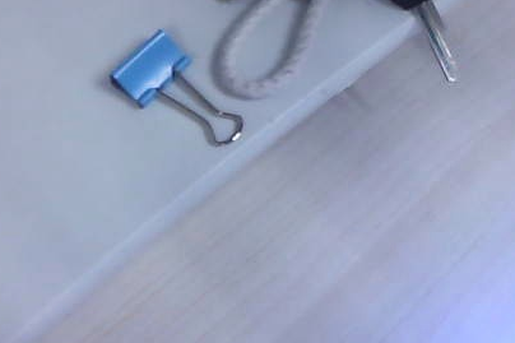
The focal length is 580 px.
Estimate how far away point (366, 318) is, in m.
0.26
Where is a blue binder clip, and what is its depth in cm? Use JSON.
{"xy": [158, 64], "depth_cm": 21.0}
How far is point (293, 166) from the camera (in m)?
0.28
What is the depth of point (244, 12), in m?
0.23
